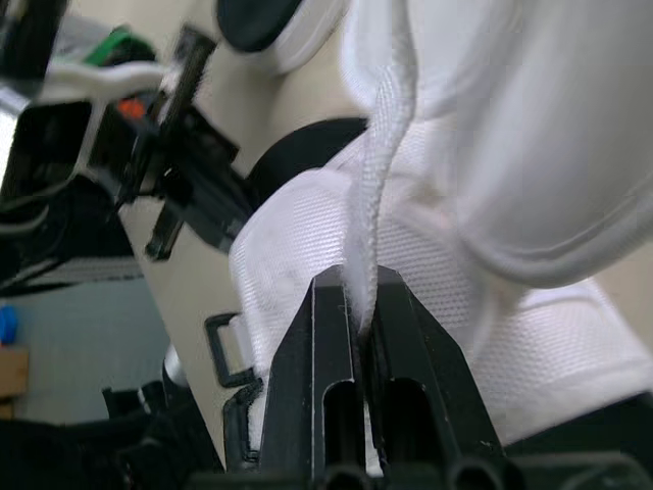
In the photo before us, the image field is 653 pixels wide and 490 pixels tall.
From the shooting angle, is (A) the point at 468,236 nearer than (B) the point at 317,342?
No

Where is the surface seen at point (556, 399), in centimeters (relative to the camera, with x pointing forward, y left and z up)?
(9.2, -5.3, -3.6)

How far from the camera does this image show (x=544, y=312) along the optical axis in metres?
0.104

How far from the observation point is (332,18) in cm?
20.3

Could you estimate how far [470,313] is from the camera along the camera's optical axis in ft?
0.330

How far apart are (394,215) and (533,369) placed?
5.2 centimetres

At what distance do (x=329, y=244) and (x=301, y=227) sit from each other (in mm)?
18

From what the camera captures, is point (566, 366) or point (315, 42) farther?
point (315, 42)

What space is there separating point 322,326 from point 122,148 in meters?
0.139

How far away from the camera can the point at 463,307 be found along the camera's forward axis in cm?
10.1

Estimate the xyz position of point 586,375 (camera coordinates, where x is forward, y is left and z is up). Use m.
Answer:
(0.096, -0.063, -0.031)

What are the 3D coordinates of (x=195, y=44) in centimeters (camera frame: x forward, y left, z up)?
(16.1, 5.3, 8.2)

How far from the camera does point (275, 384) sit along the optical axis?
2.46 inches

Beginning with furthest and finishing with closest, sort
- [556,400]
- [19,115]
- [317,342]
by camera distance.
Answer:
1. [19,115]
2. [556,400]
3. [317,342]

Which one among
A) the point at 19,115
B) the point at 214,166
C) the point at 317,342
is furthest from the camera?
the point at 214,166

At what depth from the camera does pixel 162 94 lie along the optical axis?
17.2 cm

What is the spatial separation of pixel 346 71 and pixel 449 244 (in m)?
0.129

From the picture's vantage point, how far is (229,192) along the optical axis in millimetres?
170

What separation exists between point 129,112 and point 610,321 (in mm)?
188

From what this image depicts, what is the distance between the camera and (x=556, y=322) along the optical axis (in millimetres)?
102

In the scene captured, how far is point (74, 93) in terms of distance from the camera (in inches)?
5.74
